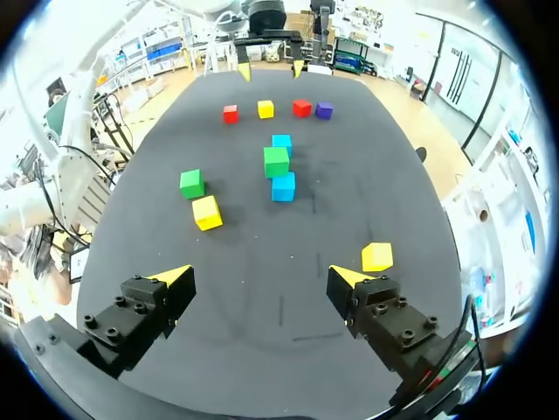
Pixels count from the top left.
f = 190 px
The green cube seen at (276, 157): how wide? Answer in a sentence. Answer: To fit around the green cube seen at (276, 157), the fingers should spread 0.030 meters.
